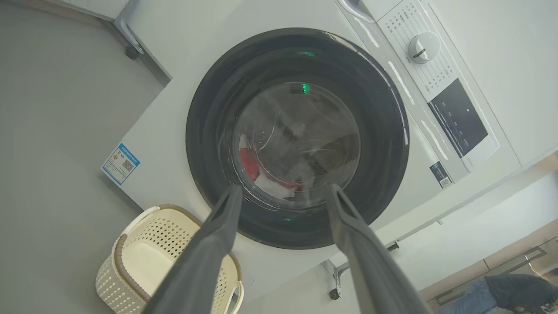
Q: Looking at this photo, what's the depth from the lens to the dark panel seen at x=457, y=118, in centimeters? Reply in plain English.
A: Seen from the camera, the dark panel seen at x=457, y=118 lies at a depth of 40.3 cm.
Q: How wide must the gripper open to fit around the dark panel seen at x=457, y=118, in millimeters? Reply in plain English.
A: The dark panel seen at x=457, y=118 is roughly 67 mm across.
